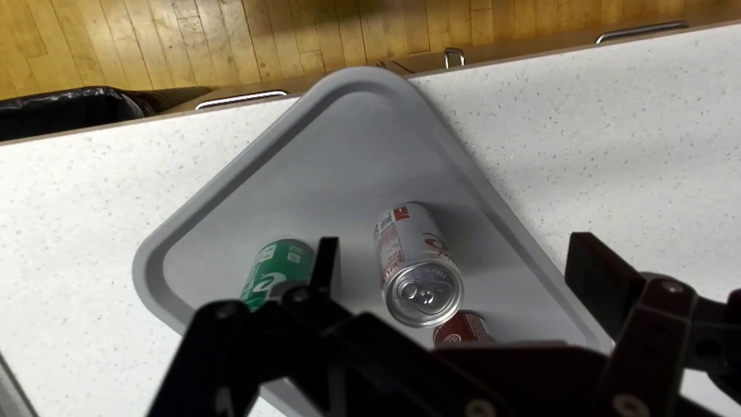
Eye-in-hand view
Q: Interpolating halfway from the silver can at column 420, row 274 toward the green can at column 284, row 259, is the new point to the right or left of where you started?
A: left
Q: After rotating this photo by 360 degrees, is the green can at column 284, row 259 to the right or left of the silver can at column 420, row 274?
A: left
